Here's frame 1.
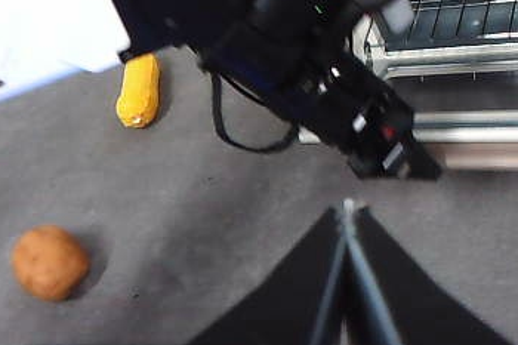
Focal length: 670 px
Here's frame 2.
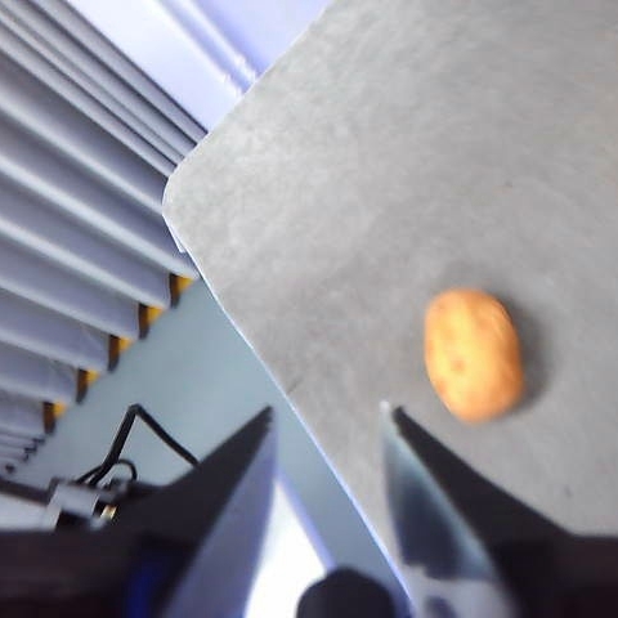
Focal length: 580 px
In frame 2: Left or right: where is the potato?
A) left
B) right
B)
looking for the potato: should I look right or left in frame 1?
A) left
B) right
A)
